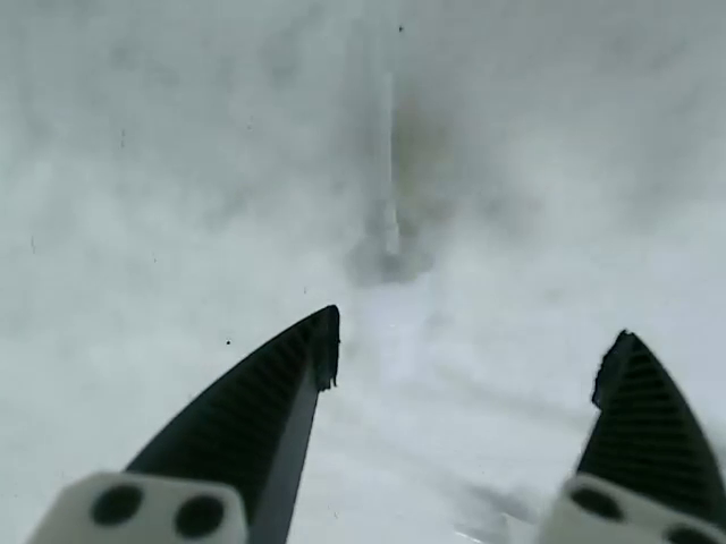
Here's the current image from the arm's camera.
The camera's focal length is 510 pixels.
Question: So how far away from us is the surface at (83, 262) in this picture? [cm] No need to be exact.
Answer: About 17 centimetres.

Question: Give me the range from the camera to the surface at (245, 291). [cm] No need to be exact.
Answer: It's roughly 17 centimetres from the lens.

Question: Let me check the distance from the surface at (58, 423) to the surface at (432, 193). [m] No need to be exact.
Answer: Somewhere around 0.18 metres.

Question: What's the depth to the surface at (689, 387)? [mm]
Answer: The surface at (689, 387) sits about 169 millimetres away.

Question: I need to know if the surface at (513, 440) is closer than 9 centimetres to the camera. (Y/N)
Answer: N

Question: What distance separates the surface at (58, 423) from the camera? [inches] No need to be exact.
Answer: That's 8 inches.

